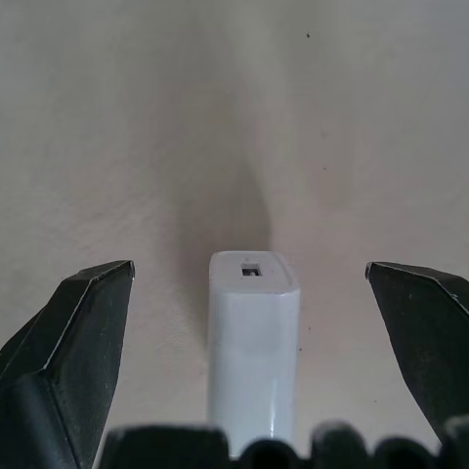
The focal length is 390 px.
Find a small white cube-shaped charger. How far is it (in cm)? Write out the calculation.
Pixel: (253, 342)
Endpoints: (209, 353), (296, 354)
Size in pixels = sqrt((296 - 209)^2 + (354 - 353)^2) = 87 px
Physical size ≈ 2.4 cm
Distance = focal length * physical size / size in pixels = 390 * 2.4 / 87 = 10.8 cm
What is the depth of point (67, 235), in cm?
12.8
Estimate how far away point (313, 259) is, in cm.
12.9
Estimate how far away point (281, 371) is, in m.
0.103
